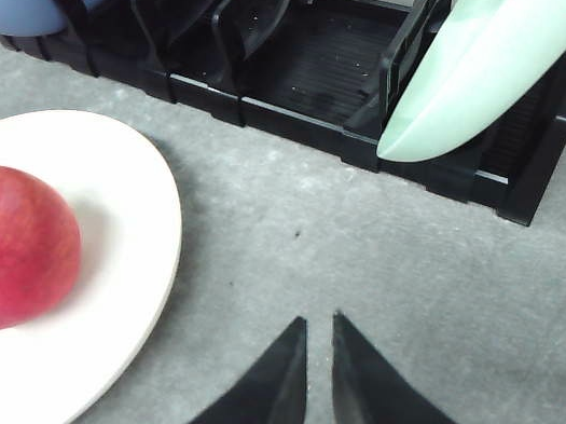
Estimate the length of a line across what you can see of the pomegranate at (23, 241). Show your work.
True size: about 7.1 cm
Edge pixels: (23, 172), (23, 322)
Size in pixels = 322 - 172 = 150 px
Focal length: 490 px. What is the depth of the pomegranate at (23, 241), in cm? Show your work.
Distance from the camera = focal length * true size / size in pixels = 490 * 7.1 / 150 = 23.2 cm
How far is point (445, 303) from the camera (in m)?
0.234
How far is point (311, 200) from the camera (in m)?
0.274
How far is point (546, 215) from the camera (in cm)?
25.0
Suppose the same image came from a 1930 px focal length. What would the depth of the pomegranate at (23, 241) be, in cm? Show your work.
Distance from the camera = focal length * true size / size in pixels = 1930 * 7.1 / 150 = 91.4 cm
